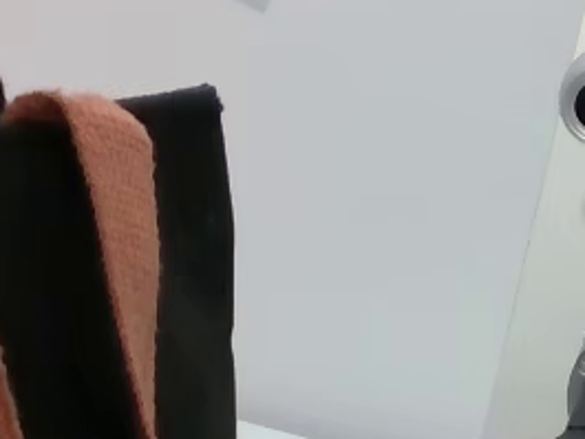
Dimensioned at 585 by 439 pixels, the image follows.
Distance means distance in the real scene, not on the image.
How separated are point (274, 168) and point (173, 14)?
0.357 feet

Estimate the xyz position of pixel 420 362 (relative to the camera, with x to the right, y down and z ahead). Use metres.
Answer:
(0.082, 0.092, 0.854)

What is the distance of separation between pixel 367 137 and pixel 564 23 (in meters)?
0.135

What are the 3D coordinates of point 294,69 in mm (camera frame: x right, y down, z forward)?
(2, -90, 821)

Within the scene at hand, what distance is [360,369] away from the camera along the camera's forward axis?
0.848 m

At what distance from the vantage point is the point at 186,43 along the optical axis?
32.48 inches

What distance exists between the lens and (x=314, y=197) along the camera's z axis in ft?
2.730

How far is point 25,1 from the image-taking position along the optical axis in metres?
0.833

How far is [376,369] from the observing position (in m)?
0.849

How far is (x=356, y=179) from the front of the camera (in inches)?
32.62

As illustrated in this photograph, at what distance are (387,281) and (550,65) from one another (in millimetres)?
165

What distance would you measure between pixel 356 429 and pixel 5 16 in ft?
1.088

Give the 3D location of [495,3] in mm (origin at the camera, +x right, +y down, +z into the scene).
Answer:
(120, -128, 806)

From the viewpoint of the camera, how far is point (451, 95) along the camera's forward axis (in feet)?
2.682

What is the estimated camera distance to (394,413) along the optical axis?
2.813 feet

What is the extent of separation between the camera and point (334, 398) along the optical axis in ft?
2.786
